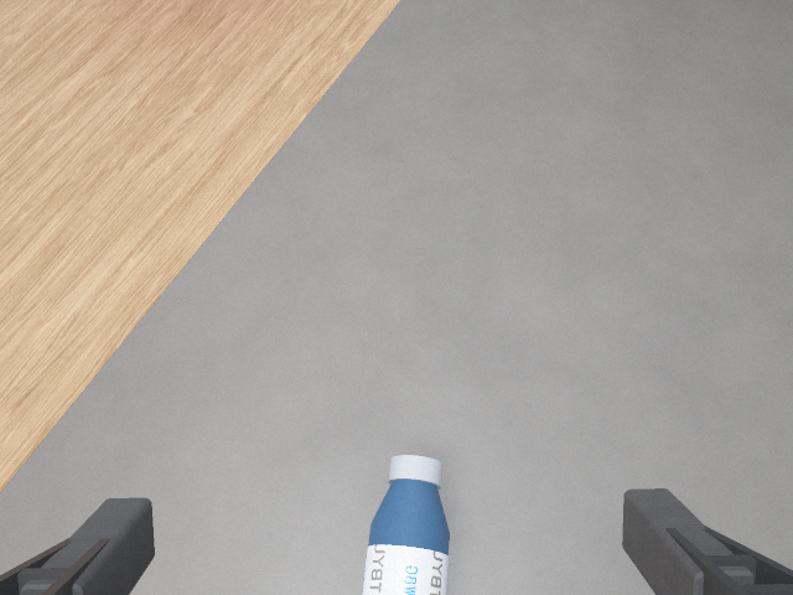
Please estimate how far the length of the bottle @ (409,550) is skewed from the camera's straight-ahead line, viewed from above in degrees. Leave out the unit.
9

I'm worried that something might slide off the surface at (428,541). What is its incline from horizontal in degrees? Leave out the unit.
29

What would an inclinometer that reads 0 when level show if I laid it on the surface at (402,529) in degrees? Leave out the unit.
10

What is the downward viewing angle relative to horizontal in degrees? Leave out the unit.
62

